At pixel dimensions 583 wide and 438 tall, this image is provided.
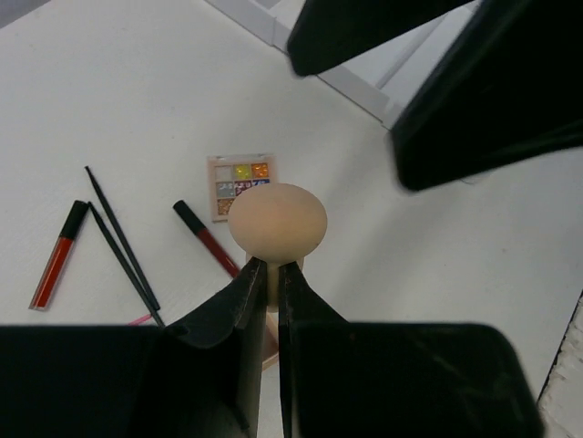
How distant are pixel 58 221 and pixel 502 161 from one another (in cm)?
37.5

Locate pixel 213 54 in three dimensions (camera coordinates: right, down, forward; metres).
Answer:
(-0.091, -0.207, 0.432)

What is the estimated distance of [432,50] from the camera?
47.8 cm

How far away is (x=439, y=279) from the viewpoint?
0.367 m

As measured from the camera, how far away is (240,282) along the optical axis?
0.112m

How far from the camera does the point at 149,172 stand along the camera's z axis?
1.204 ft

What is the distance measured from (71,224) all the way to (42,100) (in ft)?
0.517

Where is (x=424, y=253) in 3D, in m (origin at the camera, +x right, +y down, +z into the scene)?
(0.145, 0.030, 0.376)

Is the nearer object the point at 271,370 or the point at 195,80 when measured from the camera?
the point at 271,370

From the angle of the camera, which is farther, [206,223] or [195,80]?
[195,80]

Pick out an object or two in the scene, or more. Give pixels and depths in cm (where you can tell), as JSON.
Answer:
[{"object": "glitter palette", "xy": [241, 185]}, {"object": "table", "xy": [137, 91], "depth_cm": 39.9}, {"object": "beige sponge", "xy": [276, 219], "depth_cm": 12.4}]

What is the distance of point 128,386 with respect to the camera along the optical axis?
3.8 cm

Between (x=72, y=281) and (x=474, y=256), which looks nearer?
(x=72, y=281)

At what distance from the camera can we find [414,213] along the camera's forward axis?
1.281 feet

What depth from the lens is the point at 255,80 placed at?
42.6 cm

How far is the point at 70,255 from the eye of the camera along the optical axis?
1.074 ft

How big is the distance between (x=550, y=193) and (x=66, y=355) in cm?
52.0

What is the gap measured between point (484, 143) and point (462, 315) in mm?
343
